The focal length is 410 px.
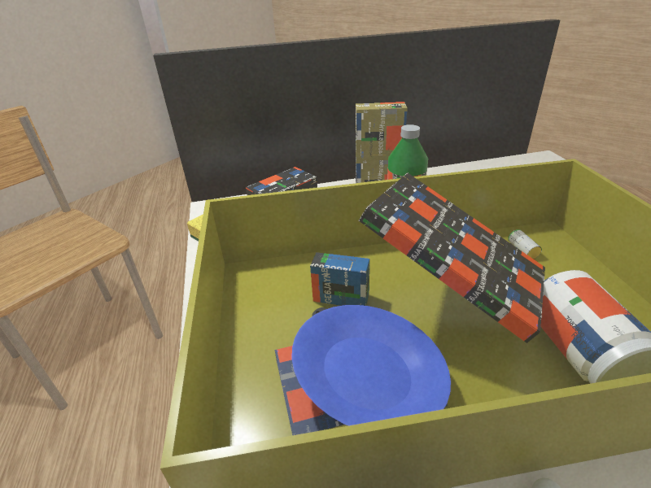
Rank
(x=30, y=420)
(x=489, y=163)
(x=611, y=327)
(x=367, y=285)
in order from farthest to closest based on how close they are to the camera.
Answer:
(x=30, y=420), (x=489, y=163), (x=367, y=285), (x=611, y=327)

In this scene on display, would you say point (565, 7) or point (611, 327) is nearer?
point (611, 327)

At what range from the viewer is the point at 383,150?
31.23 inches

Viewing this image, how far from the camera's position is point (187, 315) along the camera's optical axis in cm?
41.5

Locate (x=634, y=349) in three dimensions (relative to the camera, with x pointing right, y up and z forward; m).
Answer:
(0.305, -0.104, 0.404)

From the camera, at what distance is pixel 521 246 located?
65.3 centimetres

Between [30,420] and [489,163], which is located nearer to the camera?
[489,163]

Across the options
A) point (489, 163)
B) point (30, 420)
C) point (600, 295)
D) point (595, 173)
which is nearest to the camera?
point (600, 295)

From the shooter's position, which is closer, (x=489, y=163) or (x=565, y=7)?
(x=489, y=163)

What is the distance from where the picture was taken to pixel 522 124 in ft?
3.434

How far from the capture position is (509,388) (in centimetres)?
46.4

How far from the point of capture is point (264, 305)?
59.2 cm

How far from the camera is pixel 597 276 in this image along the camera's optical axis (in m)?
0.611

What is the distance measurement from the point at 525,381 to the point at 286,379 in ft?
0.895

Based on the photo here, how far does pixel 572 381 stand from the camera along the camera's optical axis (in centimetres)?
46.7

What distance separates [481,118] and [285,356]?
810mm

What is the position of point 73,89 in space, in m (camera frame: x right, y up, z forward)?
(-1.483, 0.908, 2.412)

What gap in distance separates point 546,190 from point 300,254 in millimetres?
431

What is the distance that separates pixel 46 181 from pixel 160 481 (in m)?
2.046

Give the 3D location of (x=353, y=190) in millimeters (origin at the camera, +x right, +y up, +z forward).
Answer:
(44, 83, 637)

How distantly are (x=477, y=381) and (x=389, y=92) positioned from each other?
671 millimetres

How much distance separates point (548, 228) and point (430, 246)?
1.284ft

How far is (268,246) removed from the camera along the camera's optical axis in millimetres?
671
